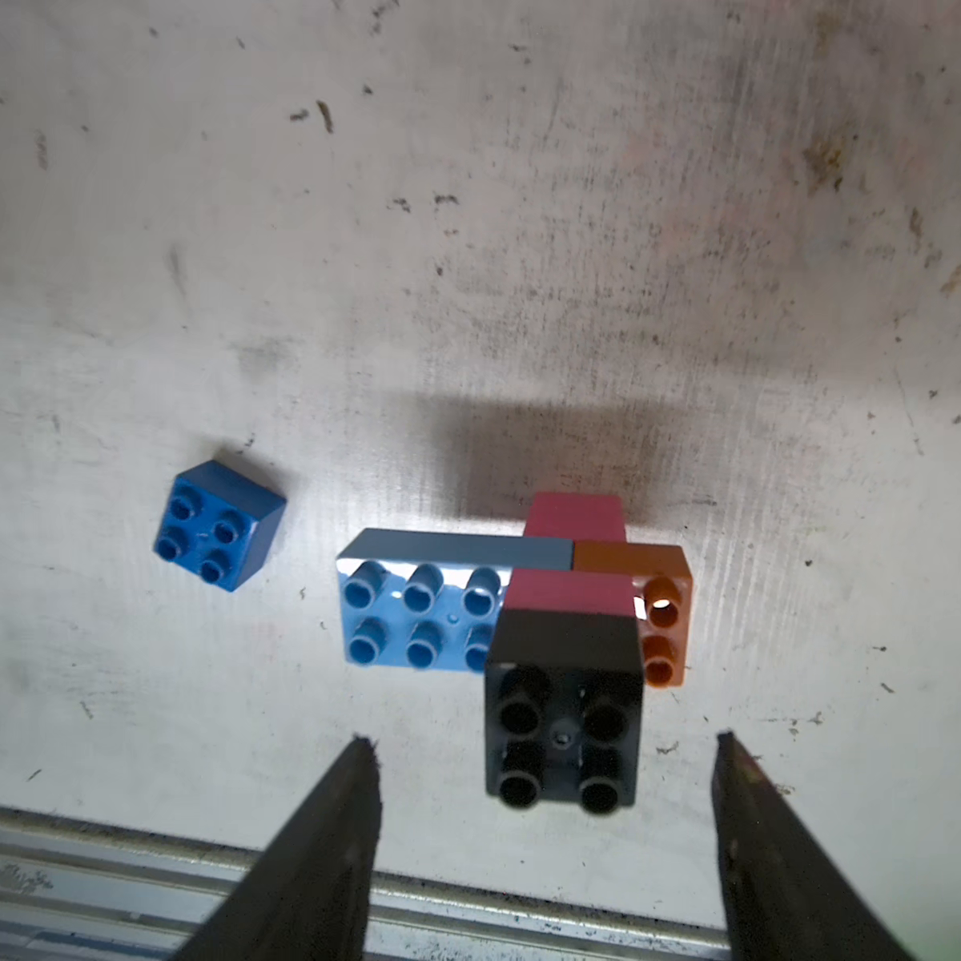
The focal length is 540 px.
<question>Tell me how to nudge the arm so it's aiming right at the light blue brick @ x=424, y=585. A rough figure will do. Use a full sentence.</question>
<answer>To aim the arm at the light blue brick @ x=424, y=585, jog it 33 mm to the left and 1 mm up.</answer>
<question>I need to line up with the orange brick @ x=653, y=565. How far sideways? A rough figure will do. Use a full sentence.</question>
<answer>To line the gripper up with the orange brick @ x=653, y=565, it needs to move 27 mm to the right.</answer>
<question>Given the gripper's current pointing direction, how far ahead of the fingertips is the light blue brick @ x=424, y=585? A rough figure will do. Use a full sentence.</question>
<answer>The along-axis distance from the fingertips to the light blue brick @ x=424, y=585 works out to 49 mm.</answer>
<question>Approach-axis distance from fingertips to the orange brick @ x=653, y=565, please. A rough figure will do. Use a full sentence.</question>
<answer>The orange brick @ x=653, y=565 lies ahead of the gripper tips, along the gripper axis, by 54 mm.</answer>
